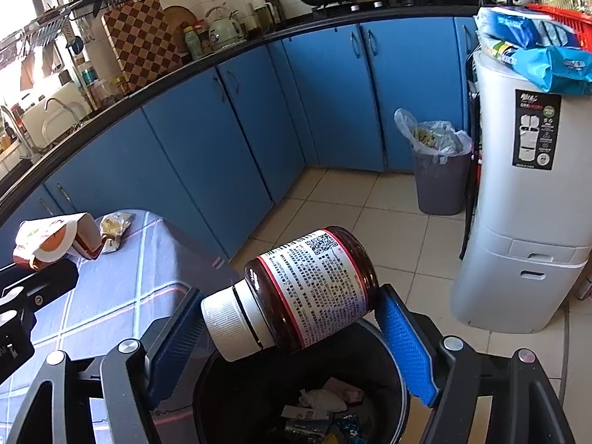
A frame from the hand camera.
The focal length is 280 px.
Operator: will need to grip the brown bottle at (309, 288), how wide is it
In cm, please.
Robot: About 4.0 cm
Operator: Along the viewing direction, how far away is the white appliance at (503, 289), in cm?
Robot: About 52.1 cm
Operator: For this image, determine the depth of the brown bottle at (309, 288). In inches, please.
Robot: About 3.8 in
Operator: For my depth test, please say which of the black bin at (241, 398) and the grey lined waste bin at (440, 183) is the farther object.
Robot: The grey lined waste bin
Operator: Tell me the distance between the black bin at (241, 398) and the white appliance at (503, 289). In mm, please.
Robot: About 627 mm
